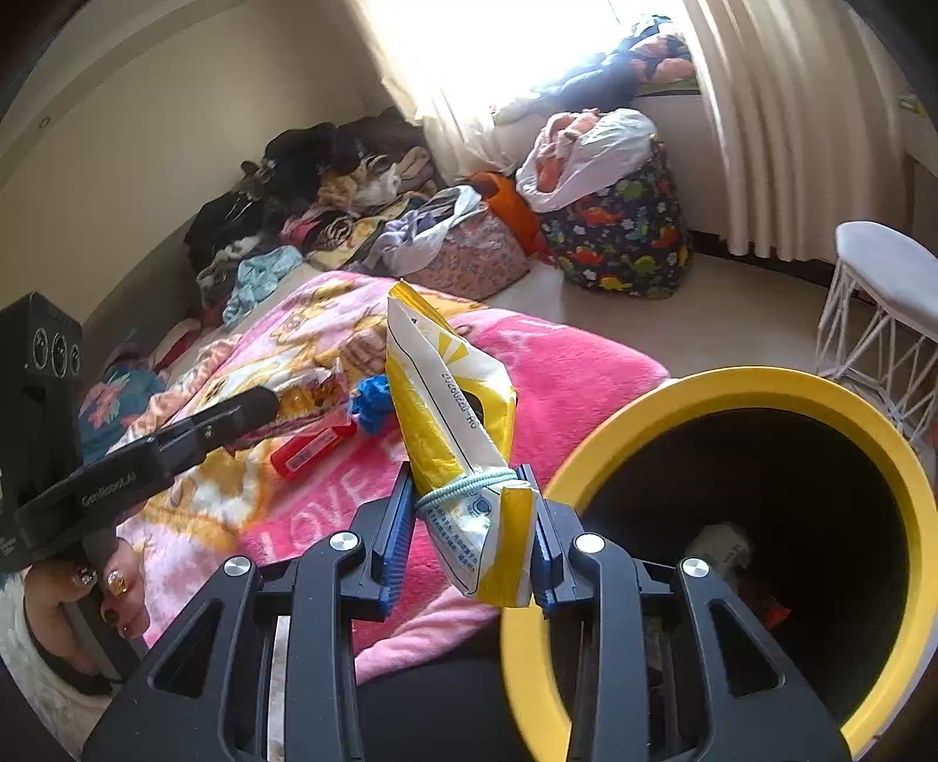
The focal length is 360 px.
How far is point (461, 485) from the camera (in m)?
0.102
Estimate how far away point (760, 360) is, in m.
0.732
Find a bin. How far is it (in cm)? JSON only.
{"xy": [698, 448], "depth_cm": 20.5}
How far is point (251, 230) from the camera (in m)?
1.424
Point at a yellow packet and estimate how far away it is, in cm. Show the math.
Pixel: (454, 395)
Opposite edges: (409, 456), (512, 433)
Apparent size = sqrt((512 - 409)^2 + (456 - 433)^2) = 106 px
Physical size: about 3.5 cm
Distance from the camera = focal length * physical size / apparent size = 360 * 3.5 / 106 = 11.9 cm
